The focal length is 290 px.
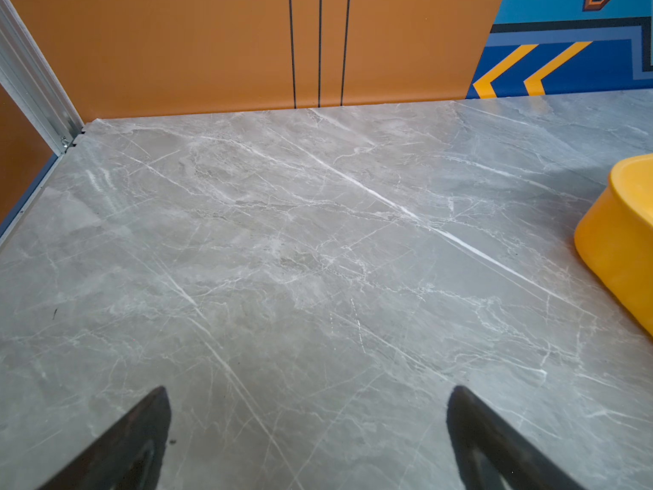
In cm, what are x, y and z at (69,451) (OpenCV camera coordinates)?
(-15.4, 11.5, 16.6)

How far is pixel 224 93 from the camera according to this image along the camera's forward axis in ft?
1.34

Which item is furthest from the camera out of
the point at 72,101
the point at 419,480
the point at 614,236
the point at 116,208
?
the point at 72,101

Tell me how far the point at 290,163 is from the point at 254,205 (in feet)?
0.25

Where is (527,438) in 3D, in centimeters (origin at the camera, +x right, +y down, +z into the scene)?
(12.2, 11.0, 18.2)

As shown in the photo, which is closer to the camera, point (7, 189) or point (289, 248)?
point (289, 248)

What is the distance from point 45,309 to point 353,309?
0.803 ft

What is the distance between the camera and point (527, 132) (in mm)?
394

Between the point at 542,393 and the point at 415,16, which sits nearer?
the point at 542,393

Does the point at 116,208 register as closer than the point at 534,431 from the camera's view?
No

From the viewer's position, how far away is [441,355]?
21.0cm

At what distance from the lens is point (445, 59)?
42.2 cm

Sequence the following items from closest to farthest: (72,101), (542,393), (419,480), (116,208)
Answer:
(419,480) → (542,393) → (116,208) → (72,101)

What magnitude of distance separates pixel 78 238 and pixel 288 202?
0.20 m

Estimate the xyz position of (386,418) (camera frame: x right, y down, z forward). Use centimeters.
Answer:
(3.7, 10.2, 18.5)

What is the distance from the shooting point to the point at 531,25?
40.7 cm

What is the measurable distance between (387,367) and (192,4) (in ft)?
1.41

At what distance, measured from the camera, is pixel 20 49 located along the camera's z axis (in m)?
0.33

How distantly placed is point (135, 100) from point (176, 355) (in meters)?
0.38

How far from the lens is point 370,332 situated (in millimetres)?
219

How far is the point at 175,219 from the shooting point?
0.920ft

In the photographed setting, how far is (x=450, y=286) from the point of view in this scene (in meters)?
0.24

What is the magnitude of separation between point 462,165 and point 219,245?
288 mm
